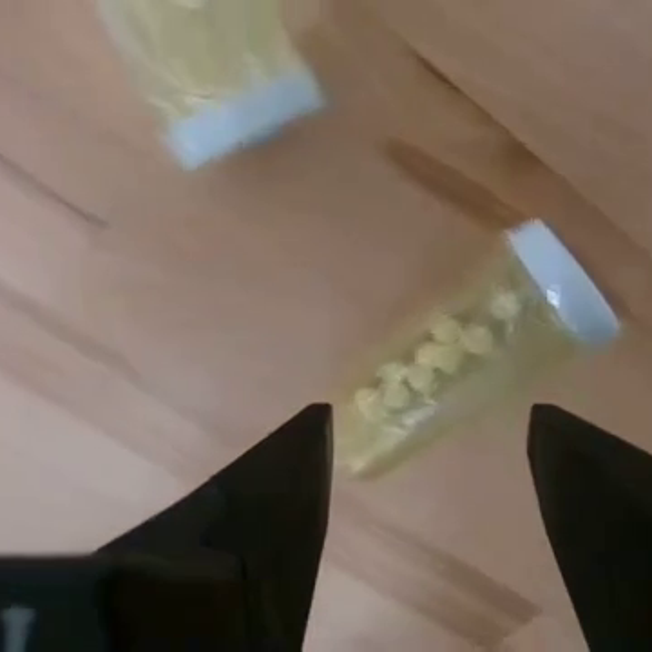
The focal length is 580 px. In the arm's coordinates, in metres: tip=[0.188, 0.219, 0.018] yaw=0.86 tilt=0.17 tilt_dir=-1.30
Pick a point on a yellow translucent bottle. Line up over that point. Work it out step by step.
Yellow translucent bottle: at (469, 354)
Going straight down, the gripper lands at: (443, 363)
Gap right in the picture ≈ 0.005 m
Gap up in the picture ≈ 0.003 m
Picture right, in the arm's axes = (cos(yaw), sin(yaw)) = (cos(0.86), sin(0.86)) = (0.652, 0.758)
Picture up, in the arm's axes = (-sin(yaw), cos(yaw)) = (-0.758, 0.652)
Move = gap right · picture right + gap up · picture up = 0.005 · (0.652, 0.758) + 0.003 · (-0.758, 0.652) = (0.001, 0.006) m
Goal = tip + move = (0.188, 0.219) + (0.001, 0.006) = (0.189, 0.225) m
Length of the move = √(0.001² + 0.006²) = 0.006 m
Lined up already (within 0.02 m)? 0.006 < 0.02, so yes
